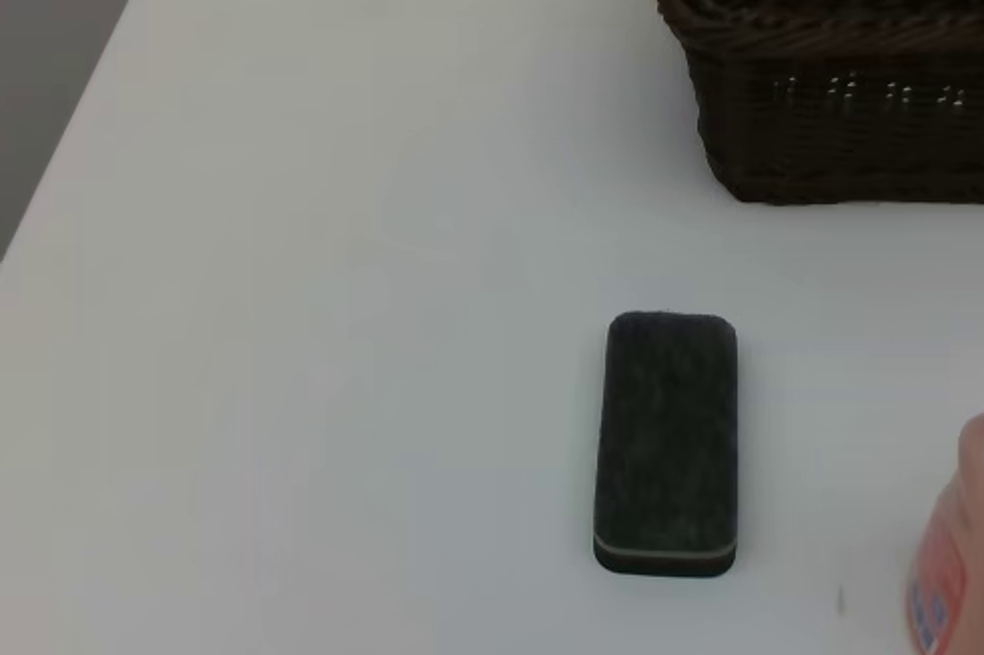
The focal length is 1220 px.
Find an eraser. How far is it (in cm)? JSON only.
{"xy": [670, 443], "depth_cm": 44.0}
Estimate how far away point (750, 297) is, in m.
0.505
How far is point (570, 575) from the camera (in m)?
0.428
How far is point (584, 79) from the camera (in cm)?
59.4
